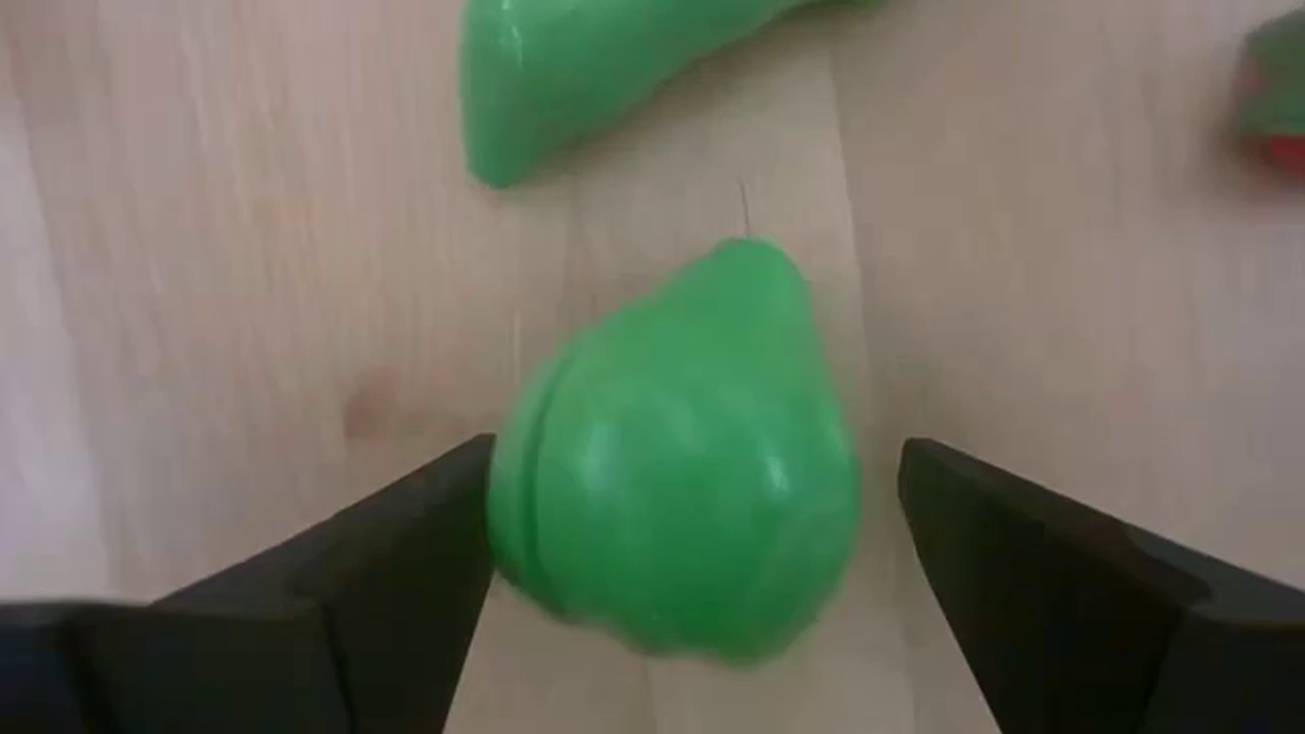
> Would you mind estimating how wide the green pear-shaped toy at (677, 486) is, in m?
Somewhere near 0.048m.
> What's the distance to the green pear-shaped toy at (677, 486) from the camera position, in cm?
That's 7.7cm.
